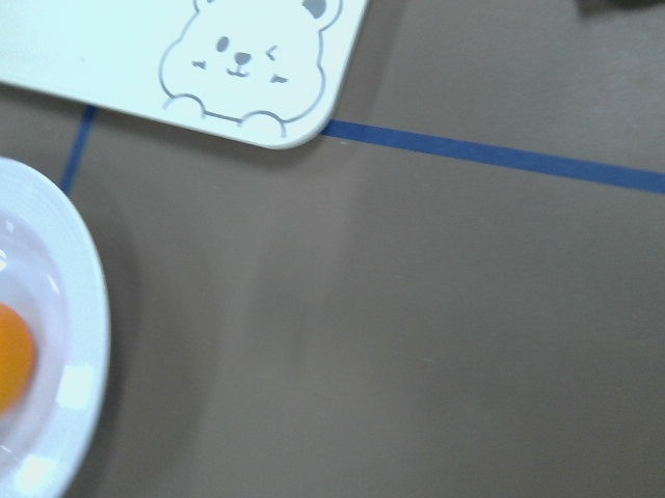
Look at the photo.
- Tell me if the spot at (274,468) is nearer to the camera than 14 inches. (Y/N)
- Y
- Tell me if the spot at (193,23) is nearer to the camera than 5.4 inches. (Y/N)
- N
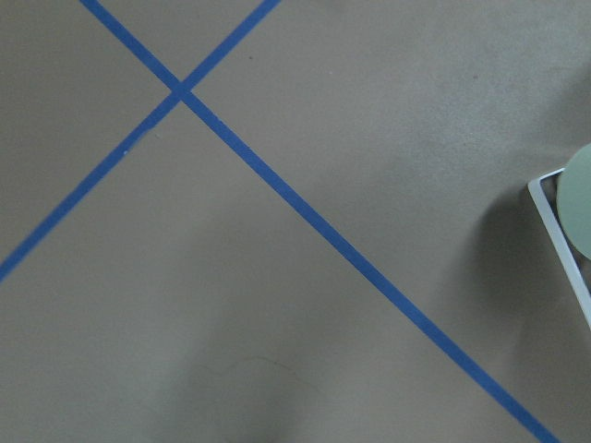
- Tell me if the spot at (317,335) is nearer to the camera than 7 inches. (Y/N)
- N
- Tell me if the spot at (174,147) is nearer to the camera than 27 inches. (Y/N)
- Y
